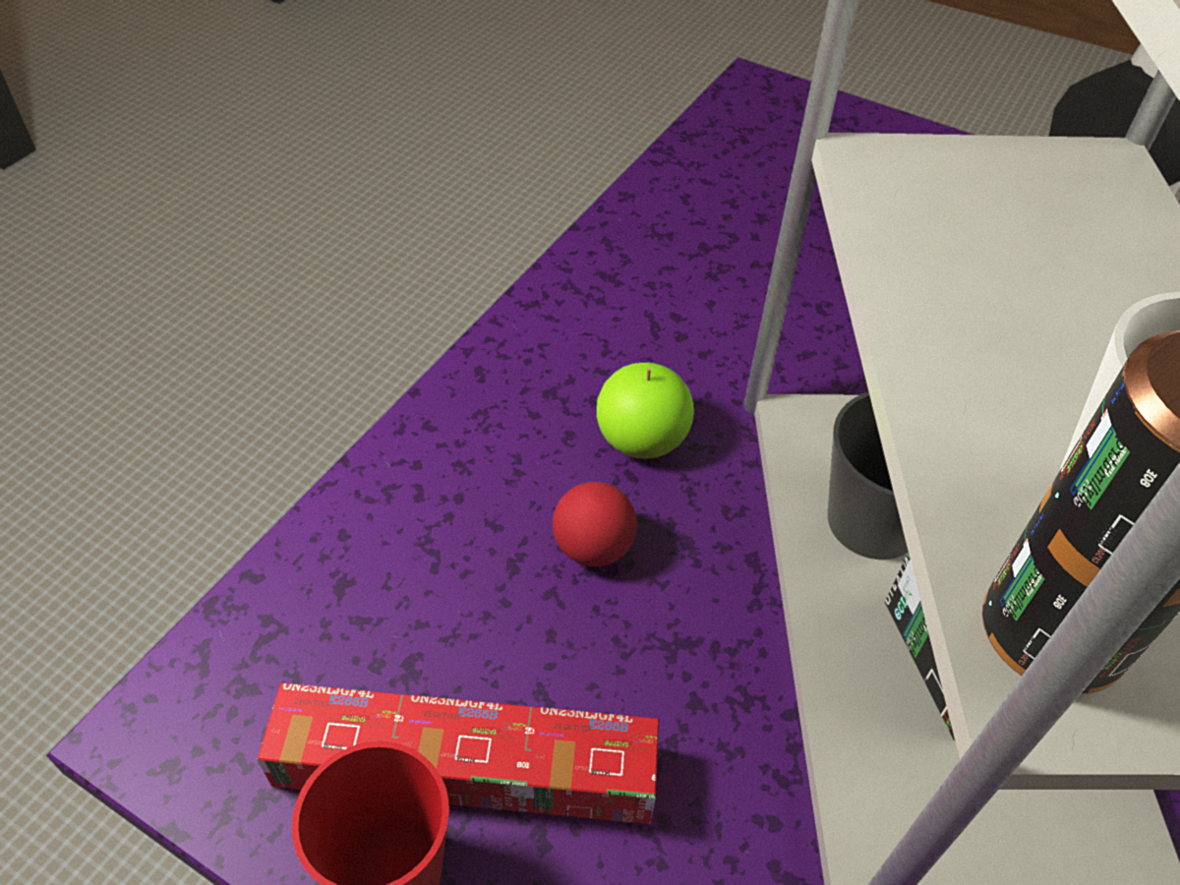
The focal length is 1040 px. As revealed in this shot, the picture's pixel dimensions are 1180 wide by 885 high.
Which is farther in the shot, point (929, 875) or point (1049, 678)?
point (929, 875)

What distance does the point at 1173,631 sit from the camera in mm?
387

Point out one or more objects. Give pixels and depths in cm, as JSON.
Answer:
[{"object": "cup", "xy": [373, 818], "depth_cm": 54.5}]

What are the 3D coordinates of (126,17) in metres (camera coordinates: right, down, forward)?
(-1.133, -1.039, 2.535)

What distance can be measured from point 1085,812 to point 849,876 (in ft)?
0.457

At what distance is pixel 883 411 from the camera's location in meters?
0.458

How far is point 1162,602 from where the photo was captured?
1.040 feet

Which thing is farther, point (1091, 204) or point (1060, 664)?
point (1091, 204)

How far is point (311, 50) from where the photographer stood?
2459 millimetres

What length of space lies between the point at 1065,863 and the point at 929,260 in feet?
1.067

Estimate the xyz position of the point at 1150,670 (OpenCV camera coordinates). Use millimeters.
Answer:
(203, 83, 376)

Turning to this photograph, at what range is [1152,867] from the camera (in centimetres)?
54.8

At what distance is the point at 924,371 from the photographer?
47.0cm

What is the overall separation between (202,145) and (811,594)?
6.461ft

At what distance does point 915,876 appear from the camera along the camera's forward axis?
1.342 feet

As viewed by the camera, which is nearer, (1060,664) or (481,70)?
(1060,664)

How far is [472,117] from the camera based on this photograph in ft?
7.542

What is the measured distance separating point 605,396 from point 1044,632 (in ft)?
1.300
